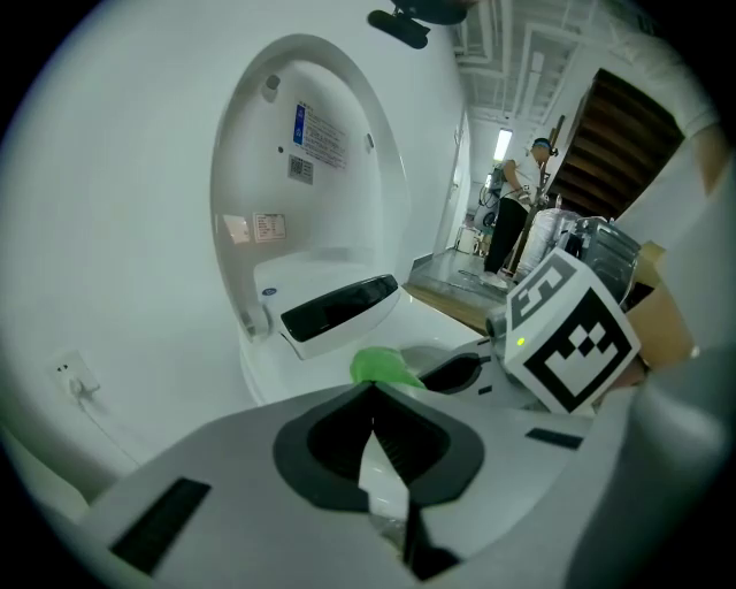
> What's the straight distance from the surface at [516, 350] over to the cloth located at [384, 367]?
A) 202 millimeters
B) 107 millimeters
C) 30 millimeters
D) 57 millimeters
B
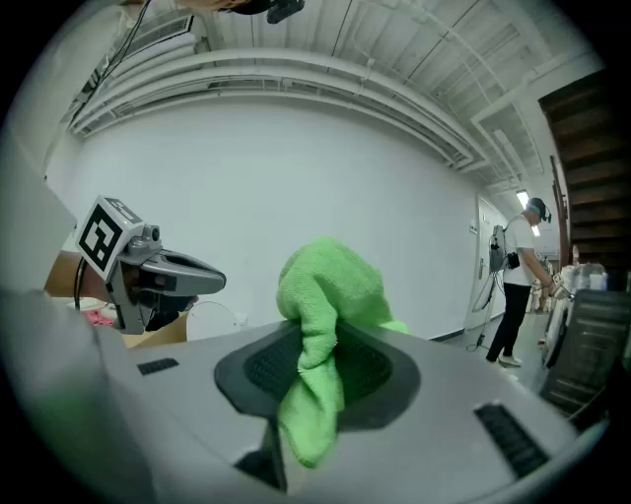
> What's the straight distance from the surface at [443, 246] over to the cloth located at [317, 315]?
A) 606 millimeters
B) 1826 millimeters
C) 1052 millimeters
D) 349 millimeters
B
